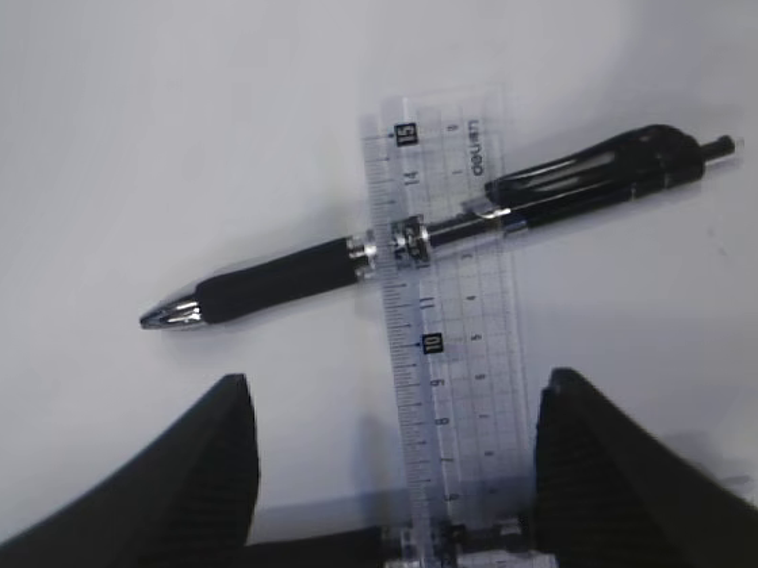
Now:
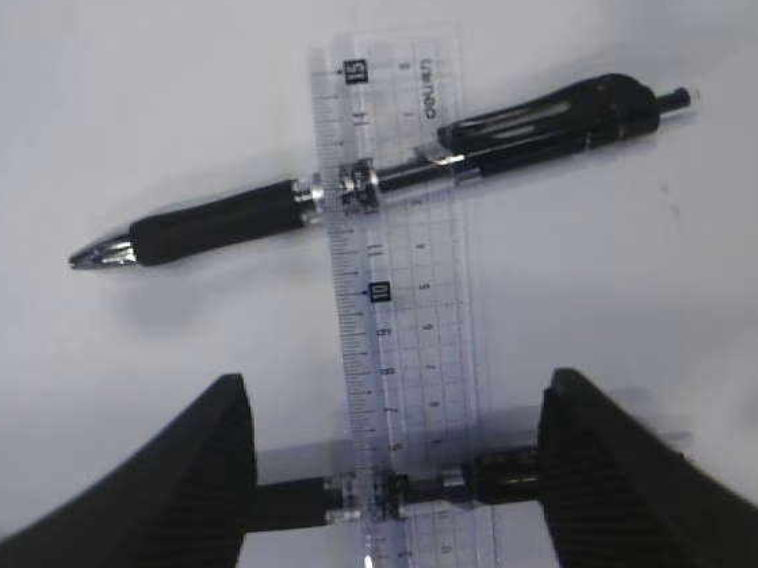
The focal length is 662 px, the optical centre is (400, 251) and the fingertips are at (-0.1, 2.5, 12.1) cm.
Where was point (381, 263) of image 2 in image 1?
[433, 315]
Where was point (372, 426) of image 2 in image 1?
[428, 476]
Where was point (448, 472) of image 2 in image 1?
[505, 521]
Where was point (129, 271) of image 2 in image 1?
[193, 329]
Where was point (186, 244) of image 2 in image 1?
[247, 301]
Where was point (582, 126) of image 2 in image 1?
[627, 176]
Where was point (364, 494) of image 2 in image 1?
[422, 544]
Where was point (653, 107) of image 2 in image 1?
[697, 155]
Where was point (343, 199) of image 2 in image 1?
[395, 254]
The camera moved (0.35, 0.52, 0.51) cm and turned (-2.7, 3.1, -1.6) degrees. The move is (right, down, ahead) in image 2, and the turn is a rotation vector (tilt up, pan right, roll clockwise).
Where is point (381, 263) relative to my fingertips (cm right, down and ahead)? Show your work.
Same point in image 1: (433, 315)
Lens distortion: small
With the camera's turn undone = (433, 315) rotated by (2.7, -3.1, 1.6) degrees = (396, 284)
Shift in y = 284 - 263 = 21 px
Pixels from centre = 284 - 251 = 33 px
Depth = (focal length × move down - pixels from centre × move ahead) / shift = (662 × 0.52 - 33 × 0.51) / 21 = (344.24 - 16.83) / 21 = 327.41 / 21 = 15.6 cm
Right of the camera = (x - centre x) × depth / focal length = (381 - 400) × 15.6 / 662 = -0.4 cm
Down from the camera = (y - centre y) × depth / focal length = (263 - 251) × 15.6 / 662 = 0.3 cm
Offset = (right, down, depth) - fingertips = (-0.4, 0.3, 15.6) - (-0.1, 2.5, 12.1) = (-0.3, -2.2, 3.5) cm
Would closing now pinch that exact spot? no
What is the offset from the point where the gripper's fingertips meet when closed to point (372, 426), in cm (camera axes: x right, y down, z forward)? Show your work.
Same point in image 1: (428, 476)
Lens distortion: small, but the point shifts too little to triangulate reliably
Depth ≈ 17.2 cm
Right of the camera = (x - centre x) × depth / focal length = (372 - 400) × 17.2 / 662 = -0.7 cm
Down from the camera = (y - centre y) × depth / focal length = (426 - 251) × 17.2 / 662 = 4.5 cm
Offset = (right, down, depth) - fingertips = (-0.7, 4.5, 17.2) - (-0.1, 2.5, 12.1) = (-0.6, 2.0, 5.1) cm
Would closing now pinch that exact spot? no
